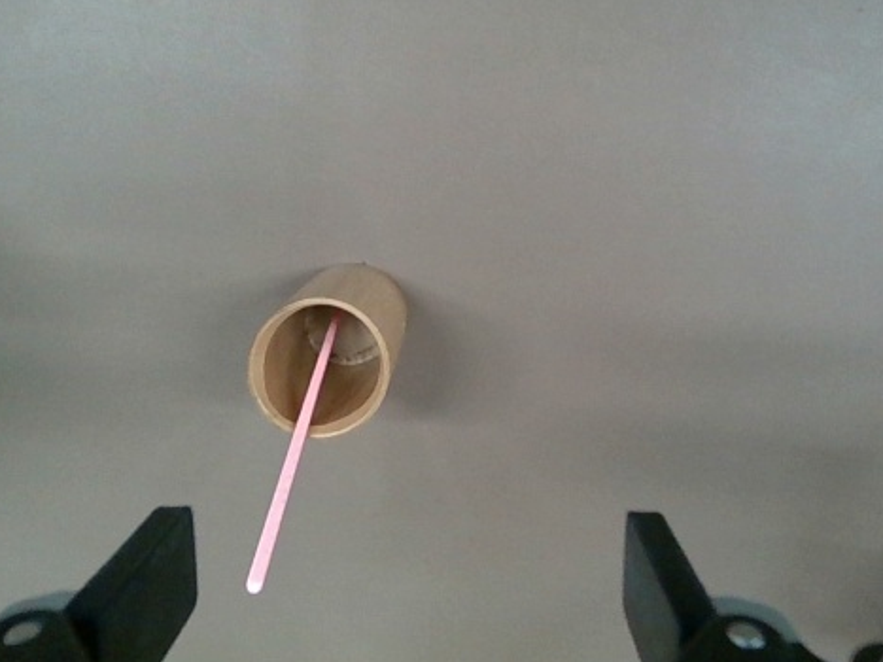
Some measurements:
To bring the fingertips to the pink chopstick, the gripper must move 85 mm left, 98 mm down and 190 mm forward.
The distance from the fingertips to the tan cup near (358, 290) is 297 mm.
